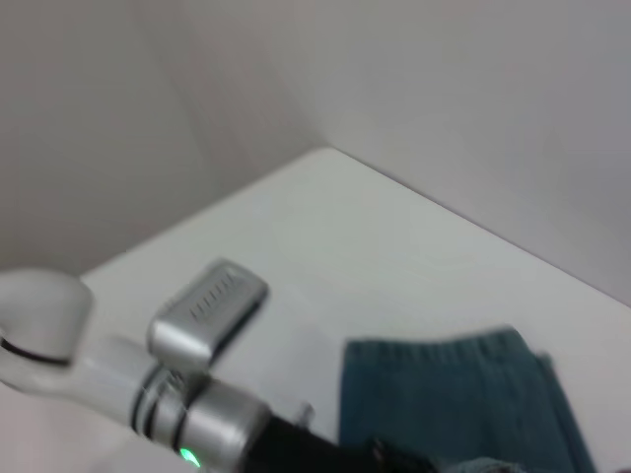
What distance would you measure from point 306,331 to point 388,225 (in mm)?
182

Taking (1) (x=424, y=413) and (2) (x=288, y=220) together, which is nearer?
(1) (x=424, y=413)

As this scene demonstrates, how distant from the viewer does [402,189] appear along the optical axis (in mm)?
786

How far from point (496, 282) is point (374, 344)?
0.140 metres

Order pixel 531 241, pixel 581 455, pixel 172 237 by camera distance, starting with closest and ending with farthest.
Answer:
pixel 581 455, pixel 531 241, pixel 172 237

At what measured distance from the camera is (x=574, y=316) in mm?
549

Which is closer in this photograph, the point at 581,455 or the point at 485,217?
the point at 581,455

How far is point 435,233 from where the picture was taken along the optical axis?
0.697 metres

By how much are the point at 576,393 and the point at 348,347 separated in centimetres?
21.2

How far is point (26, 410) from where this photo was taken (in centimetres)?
67.1

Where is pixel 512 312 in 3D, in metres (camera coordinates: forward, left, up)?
(0.575, -0.182, -0.072)

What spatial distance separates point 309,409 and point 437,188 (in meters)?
0.307

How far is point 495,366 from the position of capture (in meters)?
0.530

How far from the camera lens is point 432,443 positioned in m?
0.489

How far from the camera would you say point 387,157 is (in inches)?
29.97

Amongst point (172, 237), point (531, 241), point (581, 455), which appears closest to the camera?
point (581, 455)

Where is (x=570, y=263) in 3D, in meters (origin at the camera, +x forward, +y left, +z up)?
(0.580, -0.239, -0.025)

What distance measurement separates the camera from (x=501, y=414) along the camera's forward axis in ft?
1.609

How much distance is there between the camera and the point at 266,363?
2.030 ft

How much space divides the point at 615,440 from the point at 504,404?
0.277 ft

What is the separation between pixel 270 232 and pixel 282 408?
294 millimetres

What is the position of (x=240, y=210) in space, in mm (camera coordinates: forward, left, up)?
(873, 121, 41)
